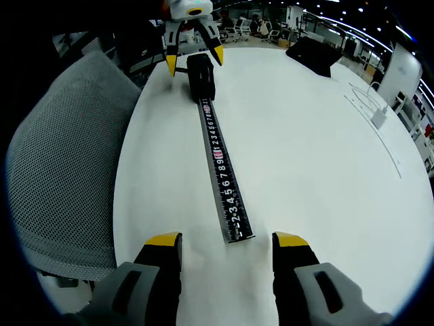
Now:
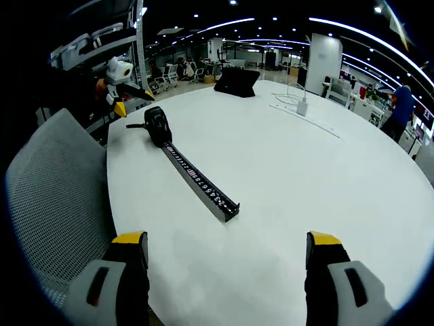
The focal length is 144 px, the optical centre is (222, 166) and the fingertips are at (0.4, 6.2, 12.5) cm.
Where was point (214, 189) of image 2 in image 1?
[236, 193]
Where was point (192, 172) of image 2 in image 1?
[220, 153]
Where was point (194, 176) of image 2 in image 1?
[219, 162]
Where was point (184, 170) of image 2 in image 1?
[210, 147]
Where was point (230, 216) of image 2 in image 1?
[237, 240]
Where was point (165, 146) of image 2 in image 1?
[202, 103]
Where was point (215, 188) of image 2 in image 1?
[237, 192]
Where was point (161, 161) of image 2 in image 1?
[191, 121]
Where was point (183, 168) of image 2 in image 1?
[210, 143]
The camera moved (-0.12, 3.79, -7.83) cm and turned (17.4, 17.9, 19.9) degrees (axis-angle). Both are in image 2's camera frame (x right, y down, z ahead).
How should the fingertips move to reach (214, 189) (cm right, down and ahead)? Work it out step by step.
Same point in image 1: (236, 193)
Lens distortion: small
Without the rotation = (236, 193) rotated by (-17.4, -17.9, -19.9) degrees = (208, 243)
Disparity in y = 243 - 189 = 54 px
Pixels from centre = 243 - 166 = 77 px
Depth = (focal length * move down - pixels from centre * move ahead) / disparity = (144 * 3.79 - 77 * (-7.83)) / 54 = (545.76 - (-602.91)) / 54 = 1148.67 / 54 = 21.3 cm
Right of the camera = (x - centre x) * depth / focal length = (214 - 222) * 21.3 / 144 = -1.2 cm
Down from the camera = (y - centre y) * depth / focal length = (189 - 166) * 21.3 / 144 = 3.4 cm
From the fingertips = (right, down, depth) - fingertips = (-1.2, 3.4, 21.3) - (0.4, 6.2, 12.5) = (-1.6, -2.8, 8.8) cm
Between the fingers? no
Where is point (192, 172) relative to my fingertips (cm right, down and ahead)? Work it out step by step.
Same point in image 1: (220, 153)
Lens distortion: small
Without the rotation = (220, 153) rotated by (-17.4, -17.9, -19.9) degrees = (177, 207)
Disparity in y = 207 - 172 = 35 px
Pixels from centre = 207 - 166 = 41 px
Depth = (focal length * move down - pixels from centre * move ahead) / disparity = (144 * 3.79 - 41 * (-7.83)) / 35 = (545.76 - (-321.03)) / 35 = 866.79 / 35 = 24.8 cm
Right of the camera = (x - centre x) * depth / focal length = (192 - 222) * 24.8 / 144 = -5.2 cm
Down from the camera = (y - centre y) * depth / focal length = (172 - 166) * 24.8 / 144 = 1.0 cm
From the fingertips = (right, down, depth) - fingertips = (-5.2, 1.0, 24.8) - (0.4, 6.2, 12.5) = (-5.6, -5.2, 12.3) cm
Between the fingers? no
